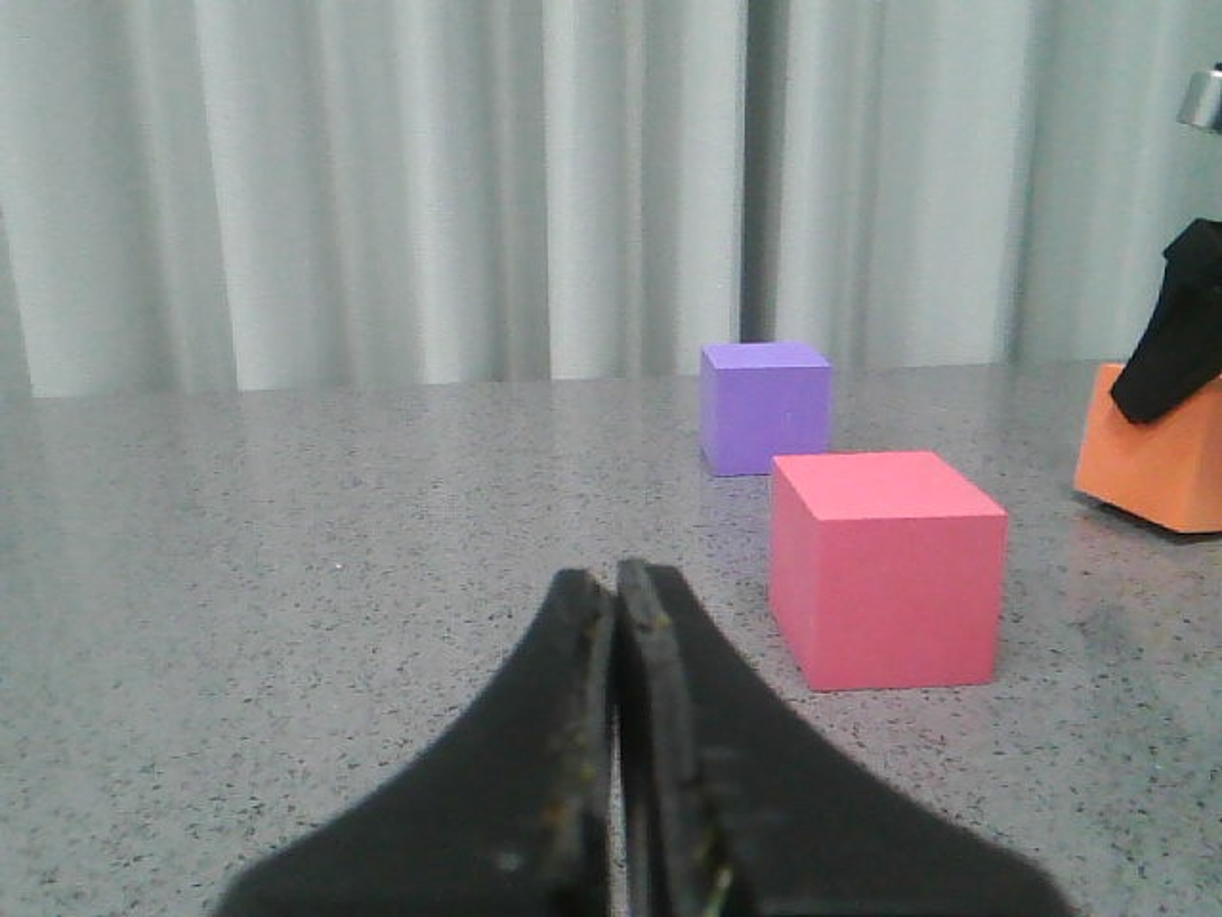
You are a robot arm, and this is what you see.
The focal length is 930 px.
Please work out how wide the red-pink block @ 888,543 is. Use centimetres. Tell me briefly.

It's about 7.9 cm across.

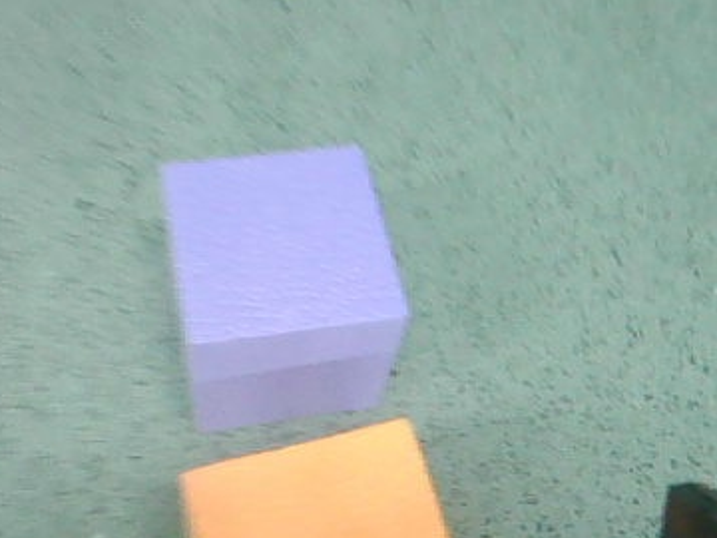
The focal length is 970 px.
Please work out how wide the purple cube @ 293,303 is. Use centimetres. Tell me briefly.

It's about 6.1 cm across.

